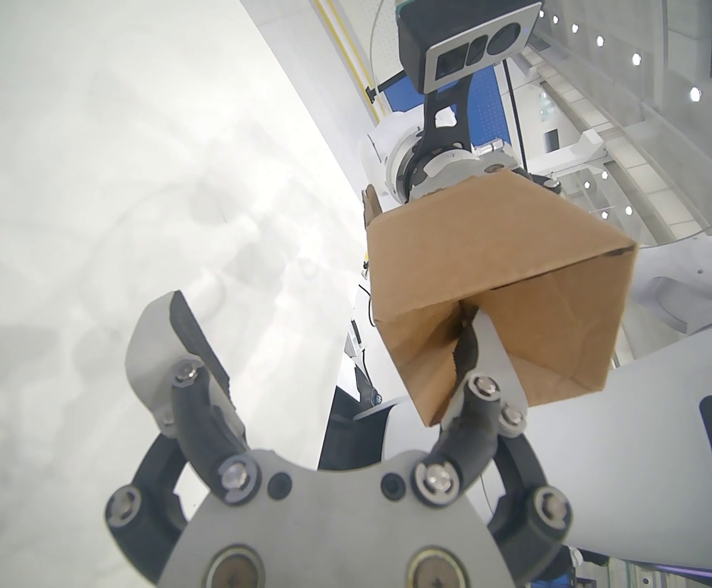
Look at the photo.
Point [398, 176] lies at roughly 23.8 cm from the camera.
Weighing the carton at [489, 268] against point [319, 229] for camera distance, the nearer is the carton at [489, 268].
Looking through the camera, point [606, 150] is about 375.4 cm away.
Seen from the camera, point [572, 112] lies at a depth of 403.8 cm.
From the viewpoint of this photo, point [250, 204] is 36.5 cm away.
From the camera's viewpoint, the closer of point [504, 202] and point [255, 243] is point [504, 202].
